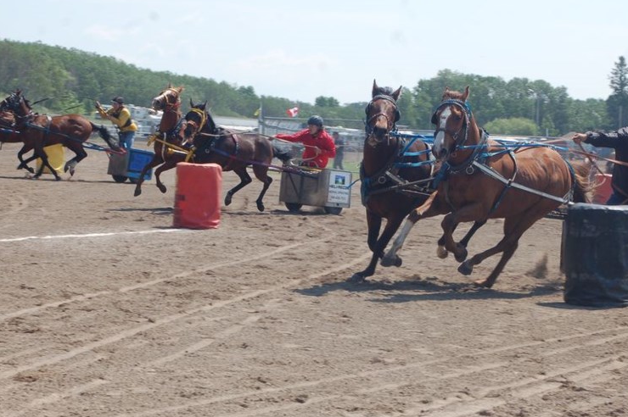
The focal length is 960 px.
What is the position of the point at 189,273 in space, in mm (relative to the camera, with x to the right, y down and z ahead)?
(-1469, 767, 11361)

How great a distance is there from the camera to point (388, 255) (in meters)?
11.2

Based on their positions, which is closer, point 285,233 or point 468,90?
point 468,90

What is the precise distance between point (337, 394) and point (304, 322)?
2399mm

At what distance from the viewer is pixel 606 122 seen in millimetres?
42945

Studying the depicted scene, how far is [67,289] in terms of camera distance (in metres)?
9.90

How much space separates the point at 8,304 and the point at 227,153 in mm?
10168

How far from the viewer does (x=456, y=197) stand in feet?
36.8

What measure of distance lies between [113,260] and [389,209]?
346cm

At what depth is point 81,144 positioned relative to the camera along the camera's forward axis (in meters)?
25.4

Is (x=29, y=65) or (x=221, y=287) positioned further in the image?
(x=29, y=65)

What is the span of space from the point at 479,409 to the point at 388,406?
0.59 meters

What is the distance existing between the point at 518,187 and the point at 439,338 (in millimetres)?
3771

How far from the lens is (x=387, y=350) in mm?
7855

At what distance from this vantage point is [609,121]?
42.2 meters

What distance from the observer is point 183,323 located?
8608 mm

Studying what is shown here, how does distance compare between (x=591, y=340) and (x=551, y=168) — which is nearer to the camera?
(x=591, y=340)

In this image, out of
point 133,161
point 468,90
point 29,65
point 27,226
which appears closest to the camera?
point 468,90

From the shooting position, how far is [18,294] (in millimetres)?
9503

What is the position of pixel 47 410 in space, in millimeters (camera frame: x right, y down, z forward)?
(-1639, 1243, 5892)

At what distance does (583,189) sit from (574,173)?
243mm

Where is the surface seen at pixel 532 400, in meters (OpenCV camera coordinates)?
(1.47, 1.30, 6.48)

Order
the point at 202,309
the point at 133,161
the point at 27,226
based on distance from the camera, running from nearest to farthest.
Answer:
1. the point at 202,309
2. the point at 27,226
3. the point at 133,161
